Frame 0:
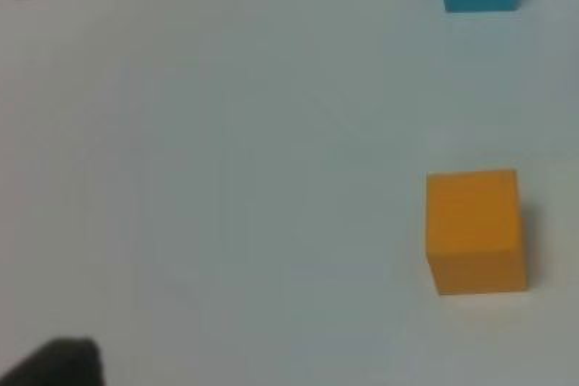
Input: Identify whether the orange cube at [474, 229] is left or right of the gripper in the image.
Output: right
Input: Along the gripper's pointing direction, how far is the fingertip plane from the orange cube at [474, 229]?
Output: 8.8 inches
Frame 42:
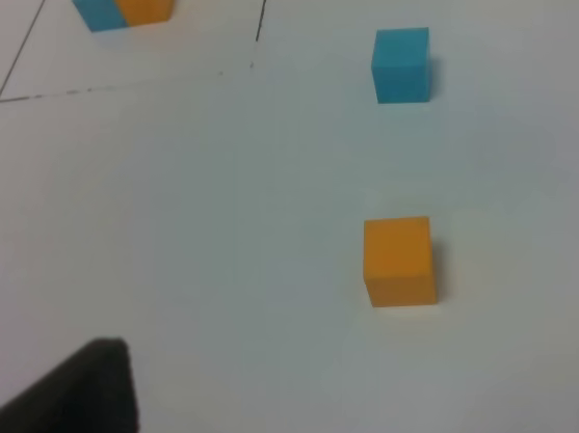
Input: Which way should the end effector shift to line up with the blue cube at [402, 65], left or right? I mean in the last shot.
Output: right
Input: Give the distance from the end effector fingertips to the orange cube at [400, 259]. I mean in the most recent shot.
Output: 9.6 inches
